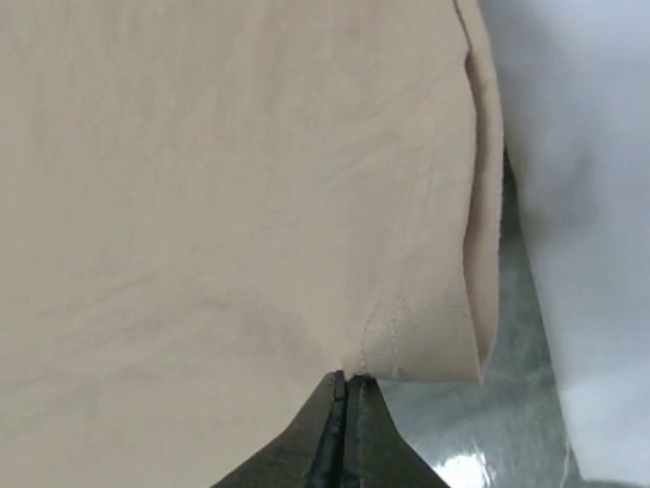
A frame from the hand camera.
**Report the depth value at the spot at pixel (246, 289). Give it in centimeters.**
30.5 centimeters

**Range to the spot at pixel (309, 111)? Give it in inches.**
11.6 inches

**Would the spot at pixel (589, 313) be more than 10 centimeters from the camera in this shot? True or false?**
true

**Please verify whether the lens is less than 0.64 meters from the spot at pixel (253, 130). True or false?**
true

